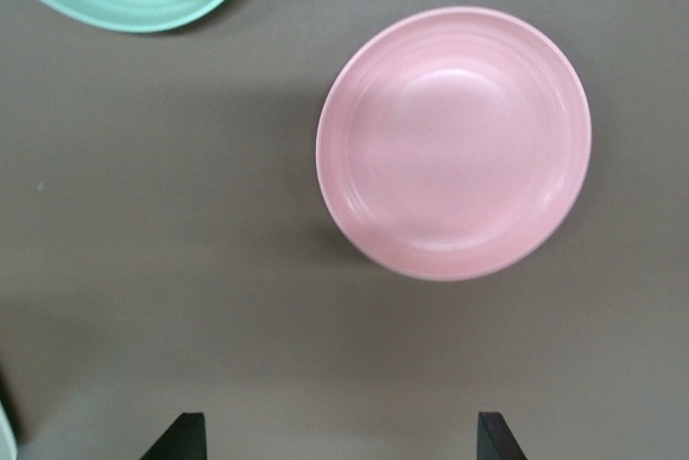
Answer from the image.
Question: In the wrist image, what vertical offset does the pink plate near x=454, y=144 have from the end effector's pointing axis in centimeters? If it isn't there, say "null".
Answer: On the wrist cam picture, the pink plate near x=454, y=144 is away from where the fingers aim, vertically, by 12.5 cm up.

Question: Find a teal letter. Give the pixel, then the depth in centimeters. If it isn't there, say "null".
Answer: null

